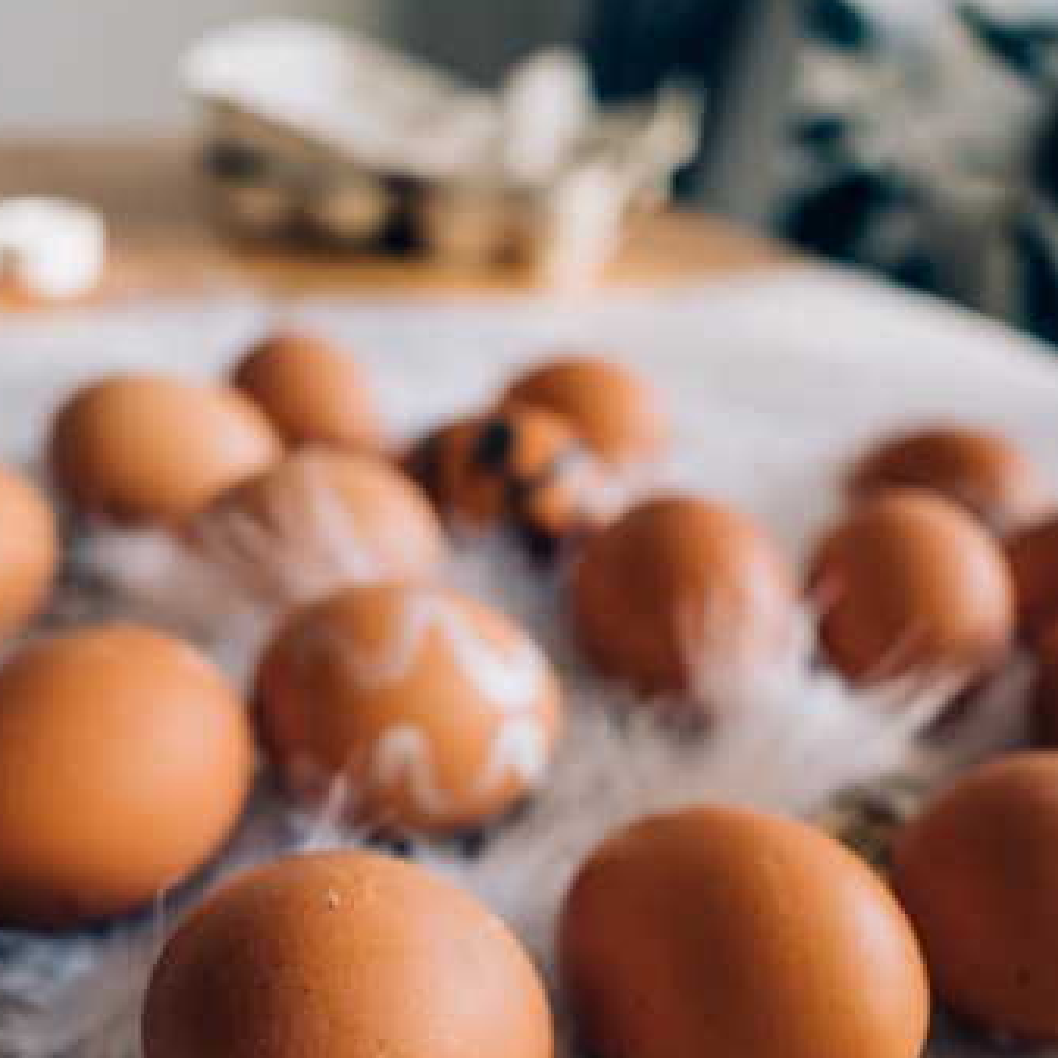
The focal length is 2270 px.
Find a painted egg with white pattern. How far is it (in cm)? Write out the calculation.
Pixel: (408, 708)
Endpoints: (255, 683), (558, 730)
Apparent size = √((558 - 255)² + (730 - 683)²) = 307 px
Physical size ≈ 5.1 cm
Depth = focal length · physical size / apparent size = 2270 · 5.1 / 307 = 37.7 cm
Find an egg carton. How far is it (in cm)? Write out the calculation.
Pixel: (424, 145)
Endpoints: (192, 107), (668, 183)
Apparent size = √((668 - 192)² + (183 - 107)²) = 482 px
Physical size ≈ 16.0 cm
Depth = focal length · physical size / apparent size = 2270 · 16.0 / 482 = 75.4 cm
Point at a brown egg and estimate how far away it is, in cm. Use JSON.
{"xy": [345, 1037], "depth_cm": 30.1}
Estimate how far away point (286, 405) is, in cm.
51.1
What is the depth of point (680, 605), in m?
0.415
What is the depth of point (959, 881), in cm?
34.6
